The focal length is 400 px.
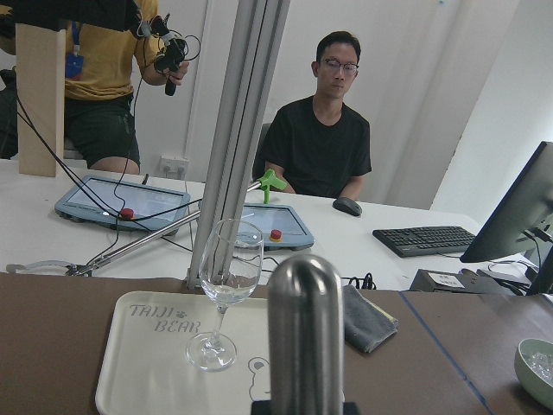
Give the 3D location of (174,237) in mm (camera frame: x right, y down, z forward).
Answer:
(-259, 69, 1010)

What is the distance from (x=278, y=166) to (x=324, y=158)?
0.612 ft

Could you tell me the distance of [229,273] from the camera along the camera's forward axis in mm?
491

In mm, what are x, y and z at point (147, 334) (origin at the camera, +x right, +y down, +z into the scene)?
(-182, 174, 564)

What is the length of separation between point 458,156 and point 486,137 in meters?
0.181

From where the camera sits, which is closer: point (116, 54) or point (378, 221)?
point (378, 221)

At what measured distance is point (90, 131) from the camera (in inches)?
56.13

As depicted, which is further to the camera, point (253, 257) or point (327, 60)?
point (327, 60)

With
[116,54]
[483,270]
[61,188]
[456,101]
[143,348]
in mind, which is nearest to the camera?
[143,348]

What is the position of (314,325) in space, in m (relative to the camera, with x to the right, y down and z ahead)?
(0.010, 0.030, 0.104)

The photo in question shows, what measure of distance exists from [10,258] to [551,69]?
253.1 centimetres

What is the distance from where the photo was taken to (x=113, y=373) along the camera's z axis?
0.493 meters

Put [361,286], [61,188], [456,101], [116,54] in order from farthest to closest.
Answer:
[456,101], [116,54], [61,188], [361,286]

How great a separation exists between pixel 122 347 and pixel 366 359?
1.185 ft

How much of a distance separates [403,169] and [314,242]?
1.615m

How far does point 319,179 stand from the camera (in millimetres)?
1624

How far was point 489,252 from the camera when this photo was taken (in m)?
0.974

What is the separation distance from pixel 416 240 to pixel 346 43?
723 millimetres

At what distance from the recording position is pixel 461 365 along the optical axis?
66.6 centimetres

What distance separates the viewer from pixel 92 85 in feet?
4.871

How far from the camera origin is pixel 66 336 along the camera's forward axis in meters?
0.528

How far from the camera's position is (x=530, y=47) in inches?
79.94
